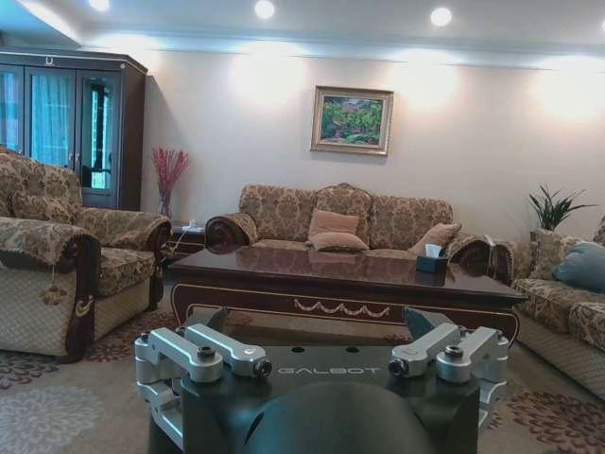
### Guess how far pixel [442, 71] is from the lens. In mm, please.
It's about 3706 mm away.

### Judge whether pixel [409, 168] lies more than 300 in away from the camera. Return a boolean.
false

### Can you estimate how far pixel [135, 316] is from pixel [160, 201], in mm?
Roughly 1828 mm in a straight line.

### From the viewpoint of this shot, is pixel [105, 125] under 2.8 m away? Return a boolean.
false

